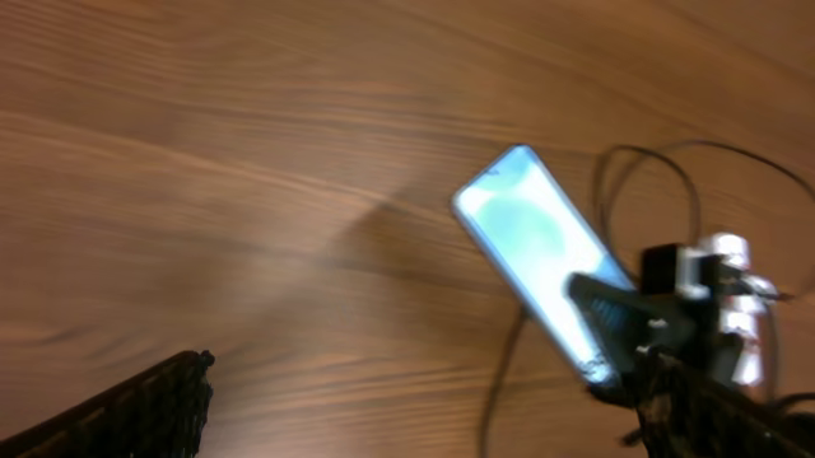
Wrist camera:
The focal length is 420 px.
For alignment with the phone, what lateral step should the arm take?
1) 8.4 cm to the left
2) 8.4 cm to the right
2
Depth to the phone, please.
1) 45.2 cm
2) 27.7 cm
2
